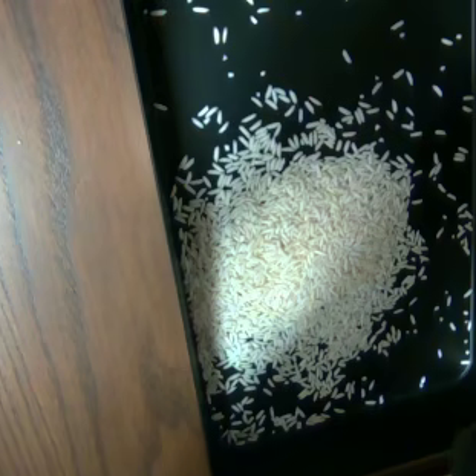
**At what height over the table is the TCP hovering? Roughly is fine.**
The tool tip's height over the table is 16 cm.

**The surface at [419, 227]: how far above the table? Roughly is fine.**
Measured up from the table, the surface at [419, 227] is at 0 cm.

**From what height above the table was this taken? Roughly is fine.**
The camera is 24 cm above the table.

